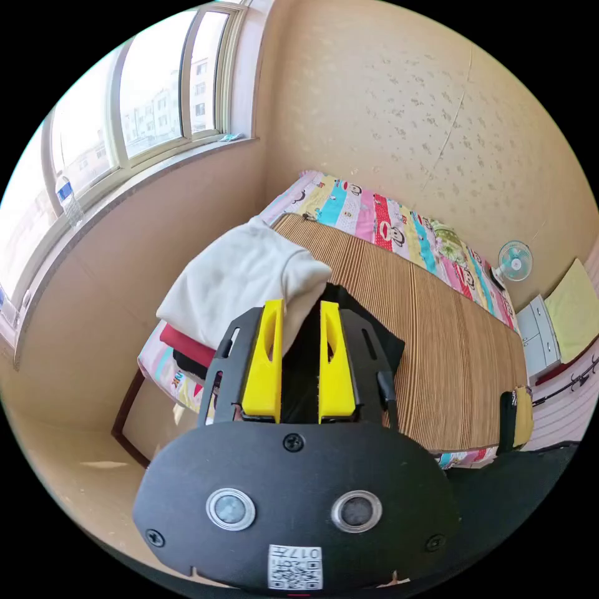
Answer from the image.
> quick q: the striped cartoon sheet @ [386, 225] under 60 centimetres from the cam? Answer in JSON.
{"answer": false}
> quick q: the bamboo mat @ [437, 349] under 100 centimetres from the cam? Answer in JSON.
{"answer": true}
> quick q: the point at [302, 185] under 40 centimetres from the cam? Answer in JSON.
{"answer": false}
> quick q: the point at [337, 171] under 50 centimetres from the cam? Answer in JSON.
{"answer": false}
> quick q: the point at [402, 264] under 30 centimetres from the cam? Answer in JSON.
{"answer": false}
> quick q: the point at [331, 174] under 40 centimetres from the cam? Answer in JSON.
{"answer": false}
